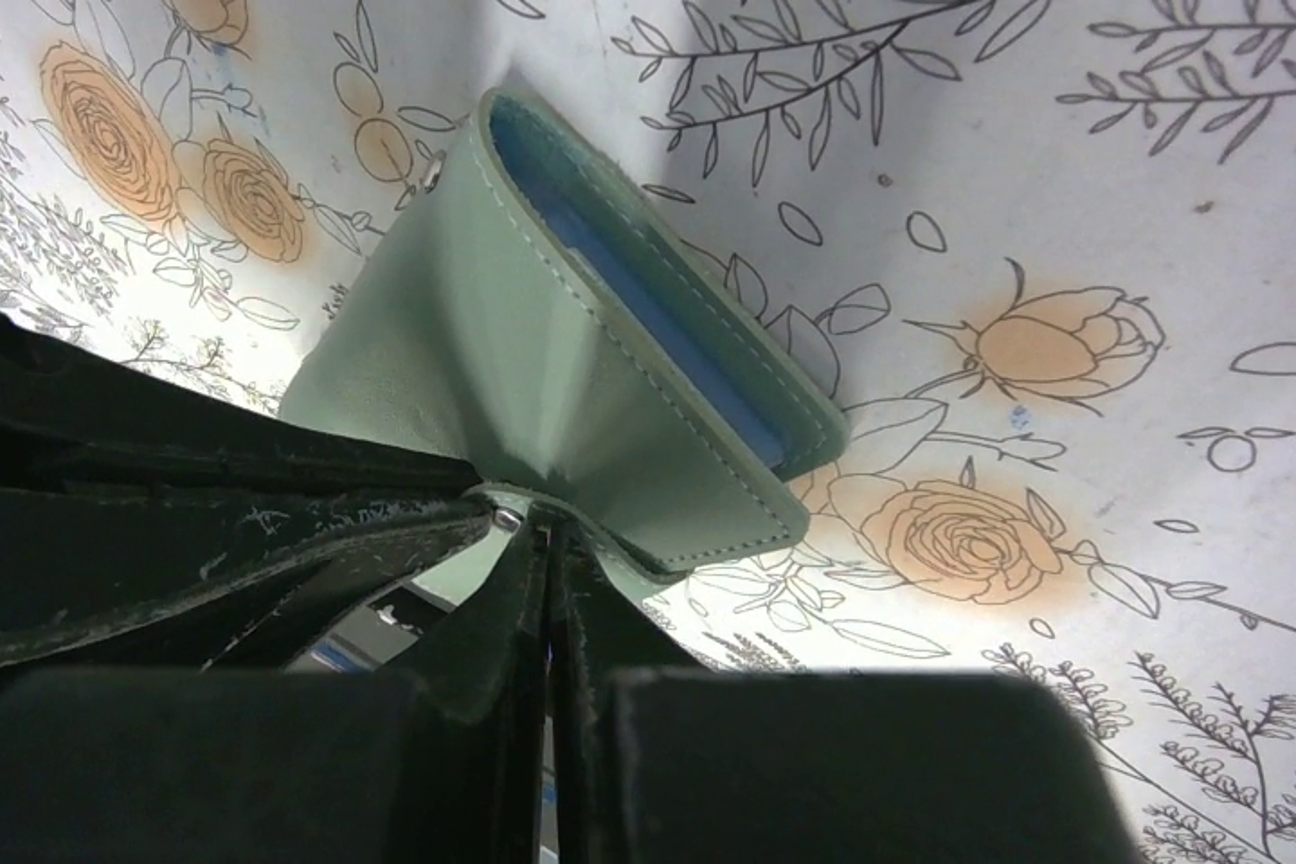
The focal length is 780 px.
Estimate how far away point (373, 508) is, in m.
0.121
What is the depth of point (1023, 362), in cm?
10.0
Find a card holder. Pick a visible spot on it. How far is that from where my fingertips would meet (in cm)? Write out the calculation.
Where the fingertips would meet: at (550, 537), depth ≈ 14.9 cm
Card holder: at (539, 350), depth ≈ 12.2 cm
Forward = object depth − fingertip depth = 12.2 − 14.9 = -2.7 cm
Right of the fingertips ≈ -0.2 cm
Down from the fingertips ≈ -3.2 cm
Straight-line distance = √(forward² + right² + down²) = √((-2.7)² + (-0.2)² + (-3.2)²) = 4.2 cm
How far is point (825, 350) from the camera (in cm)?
11.3
